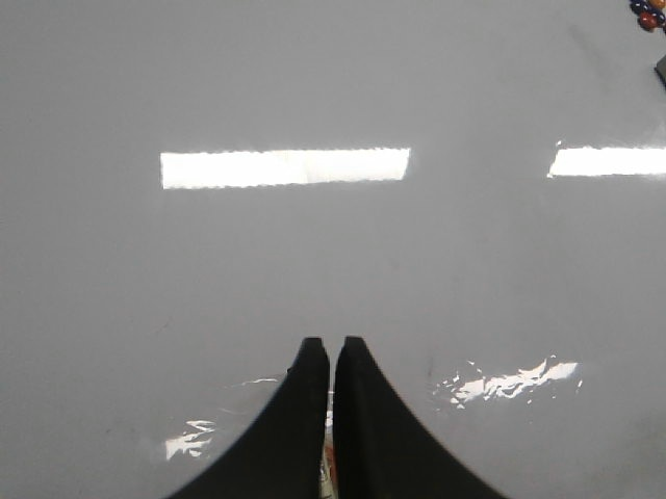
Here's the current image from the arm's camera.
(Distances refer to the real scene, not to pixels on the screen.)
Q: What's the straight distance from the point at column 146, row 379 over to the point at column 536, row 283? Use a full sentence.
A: As the crow flies, the point at column 146, row 379 to the point at column 536, row 283 is 338 millimeters.
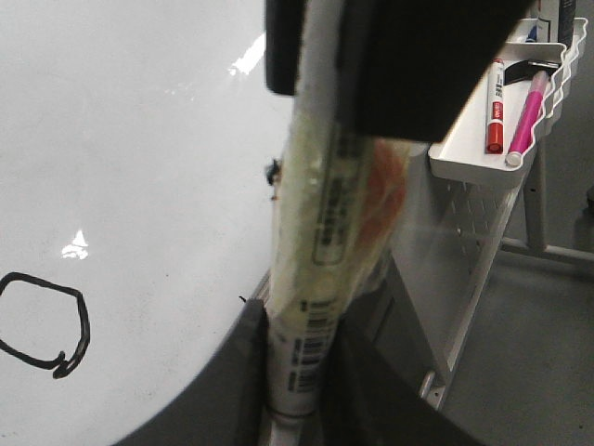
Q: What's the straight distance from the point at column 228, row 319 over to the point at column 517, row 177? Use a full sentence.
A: As the crow flies, the point at column 228, row 319 to the point at column 517, row 177 is 322 millimeters.
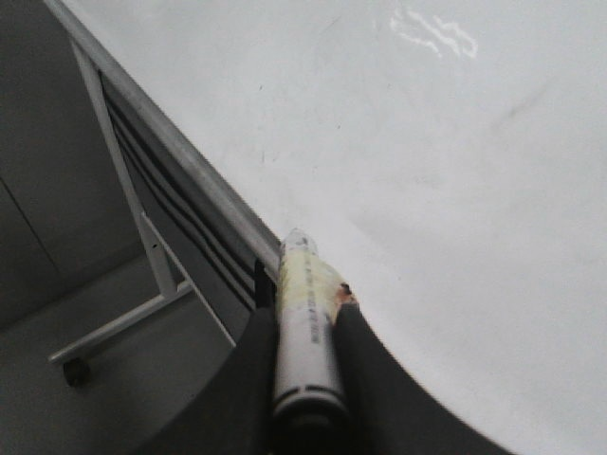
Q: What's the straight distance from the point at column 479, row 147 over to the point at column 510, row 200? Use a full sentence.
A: As the crow flies, the point at column 479, row 147 to the point at column 510, row 200 is 28 millimeters.
